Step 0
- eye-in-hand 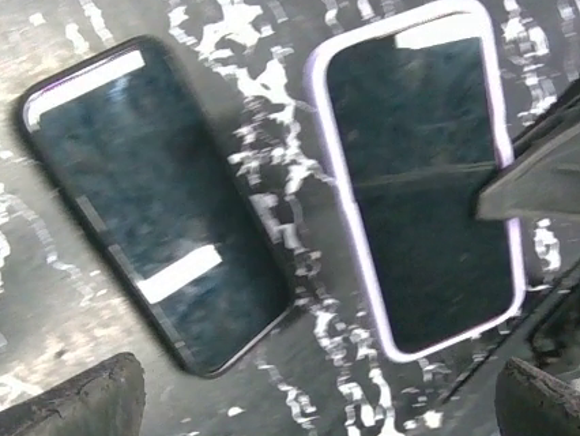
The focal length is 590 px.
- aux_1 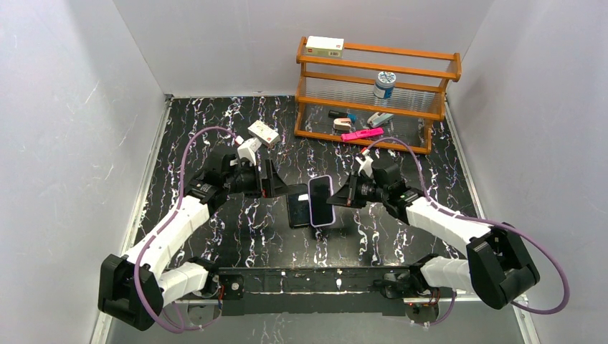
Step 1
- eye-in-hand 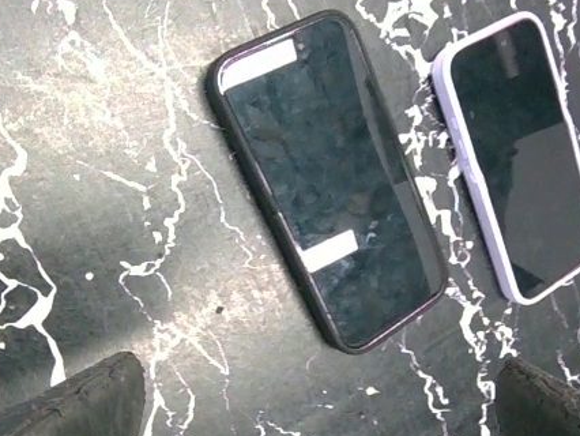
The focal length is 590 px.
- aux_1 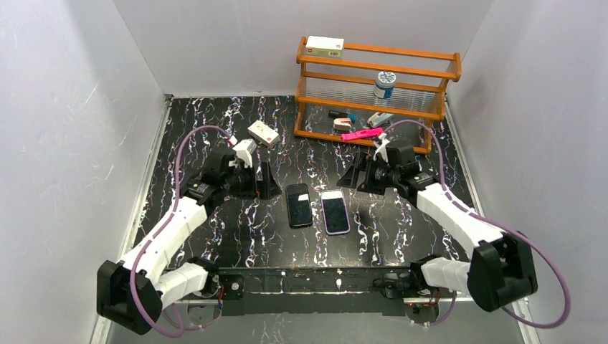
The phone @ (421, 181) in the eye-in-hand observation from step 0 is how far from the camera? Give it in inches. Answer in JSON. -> {"answer_in": 9.7}
